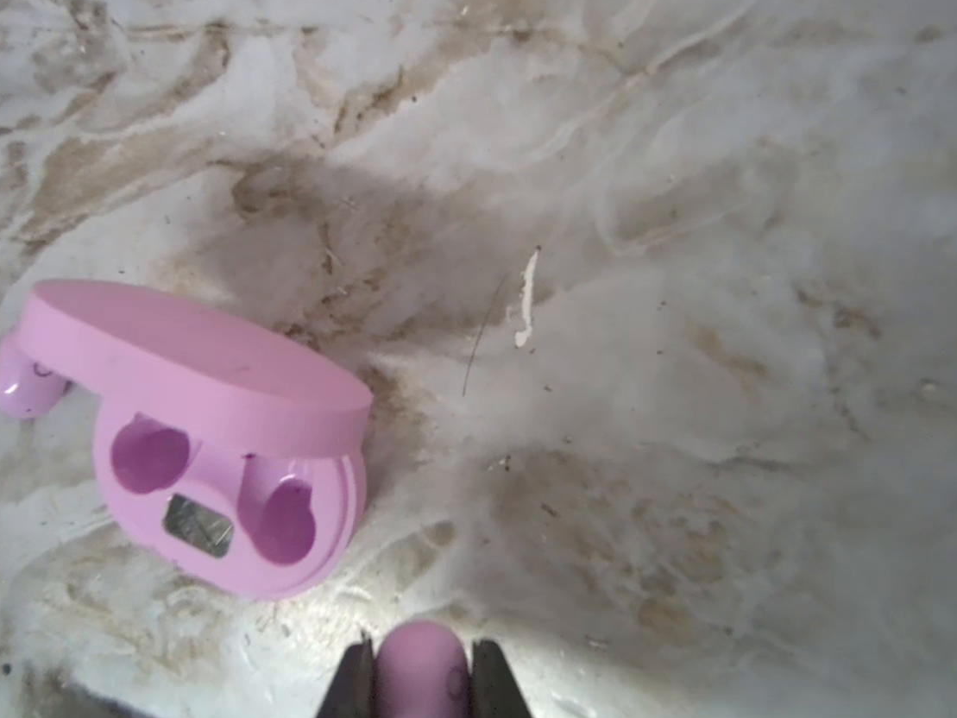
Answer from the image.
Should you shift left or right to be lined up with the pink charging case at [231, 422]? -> Left
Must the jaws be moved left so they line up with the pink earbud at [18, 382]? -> Yes
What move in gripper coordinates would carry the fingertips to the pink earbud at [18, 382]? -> 9.0cm to the left, 2.0cm up, 5.4cm forward
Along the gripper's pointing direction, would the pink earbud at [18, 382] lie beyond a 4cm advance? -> Yes
